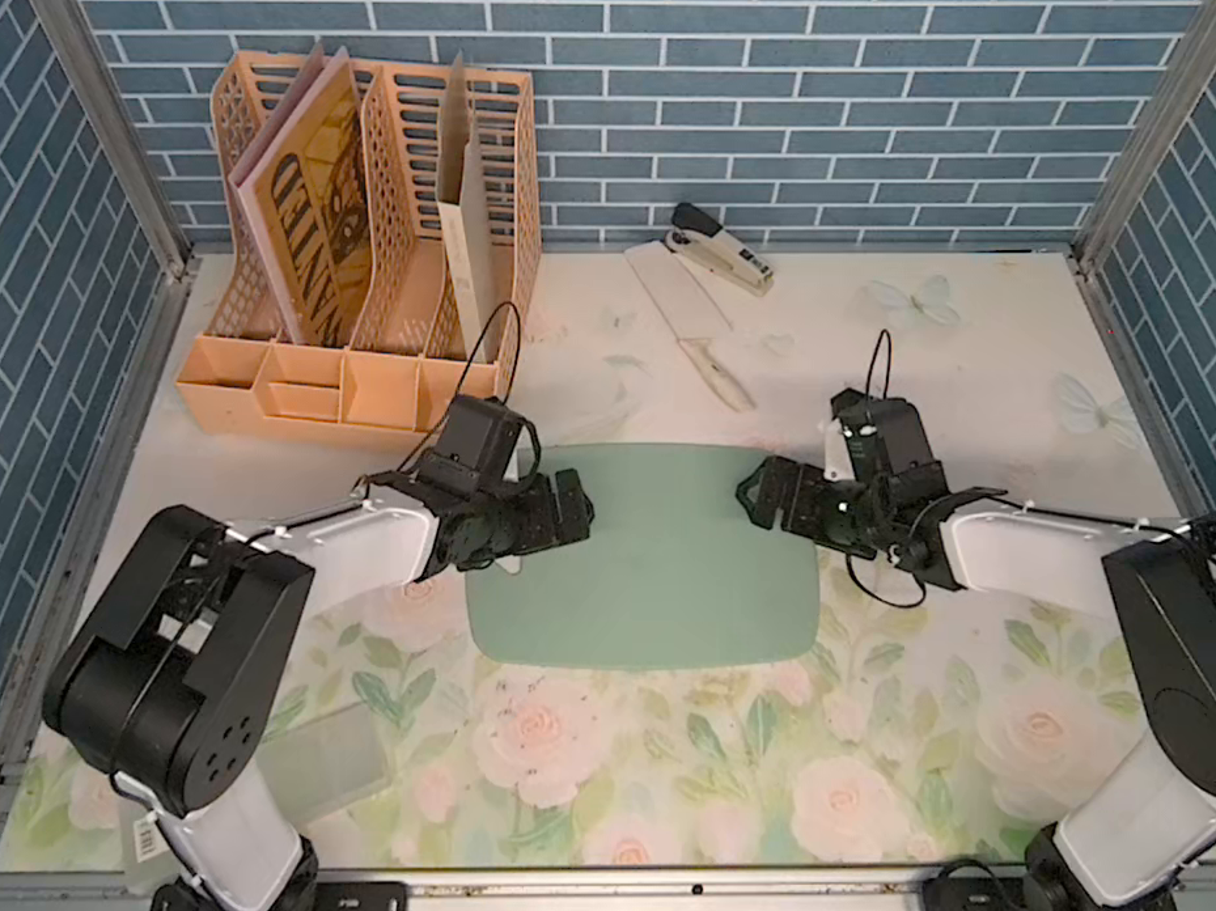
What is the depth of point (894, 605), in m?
0.826
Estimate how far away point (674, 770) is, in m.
0.837
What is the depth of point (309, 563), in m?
0.525
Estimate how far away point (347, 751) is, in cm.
83.4
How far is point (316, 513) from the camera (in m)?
0.598
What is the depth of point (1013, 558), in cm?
63.2
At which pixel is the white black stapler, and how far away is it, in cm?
(693, 234), 121.1 cm
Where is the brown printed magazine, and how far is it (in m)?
(303, 186), 0.953 m
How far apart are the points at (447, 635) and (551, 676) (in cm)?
10.8
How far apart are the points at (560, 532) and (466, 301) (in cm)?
23.9
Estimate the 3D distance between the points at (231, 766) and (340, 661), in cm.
41.8
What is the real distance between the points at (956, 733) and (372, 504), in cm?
57.1
